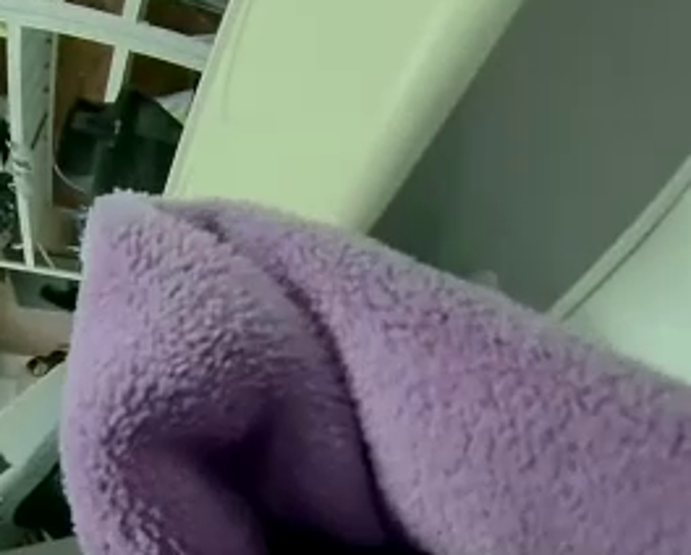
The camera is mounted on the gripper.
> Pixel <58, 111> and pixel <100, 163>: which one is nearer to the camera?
pixel <100, 163>
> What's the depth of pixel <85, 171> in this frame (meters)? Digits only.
1.05
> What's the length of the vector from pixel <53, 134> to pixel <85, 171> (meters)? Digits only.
1.68
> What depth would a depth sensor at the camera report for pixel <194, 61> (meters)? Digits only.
1.40
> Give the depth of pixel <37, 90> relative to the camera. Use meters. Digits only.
1.60
